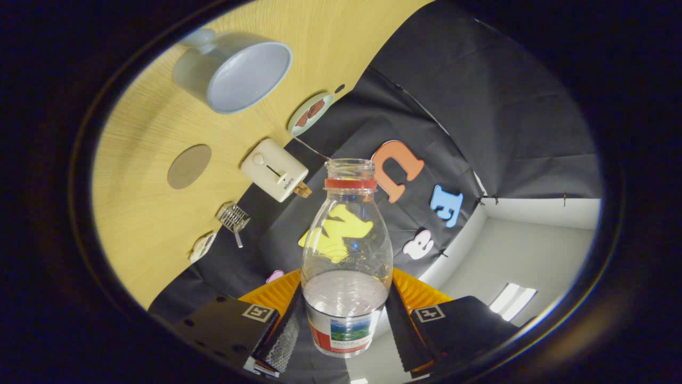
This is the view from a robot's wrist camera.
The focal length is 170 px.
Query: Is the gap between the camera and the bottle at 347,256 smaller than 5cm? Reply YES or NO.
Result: NO
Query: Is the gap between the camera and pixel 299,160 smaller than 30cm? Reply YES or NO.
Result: NO
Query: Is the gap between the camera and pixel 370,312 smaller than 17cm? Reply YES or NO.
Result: YES
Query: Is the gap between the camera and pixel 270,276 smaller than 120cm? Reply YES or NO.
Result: YES
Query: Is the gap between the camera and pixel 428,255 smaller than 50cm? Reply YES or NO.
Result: NO
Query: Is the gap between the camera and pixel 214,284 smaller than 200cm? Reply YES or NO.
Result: YES
